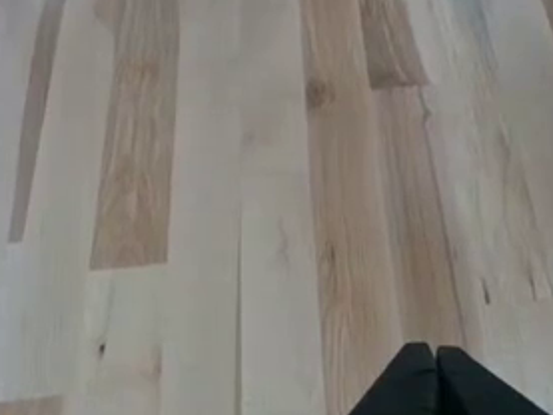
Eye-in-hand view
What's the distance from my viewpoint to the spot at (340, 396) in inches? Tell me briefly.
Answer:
13.1 inches.
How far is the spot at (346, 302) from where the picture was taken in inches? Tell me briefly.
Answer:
14.2 inches from the camera.
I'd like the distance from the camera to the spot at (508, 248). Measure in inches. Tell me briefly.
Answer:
14.2 inches.
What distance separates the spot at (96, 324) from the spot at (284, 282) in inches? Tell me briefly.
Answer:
I'd say 4.2 inches.
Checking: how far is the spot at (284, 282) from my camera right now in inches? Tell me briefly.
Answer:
Estimated at 14.7 inches.
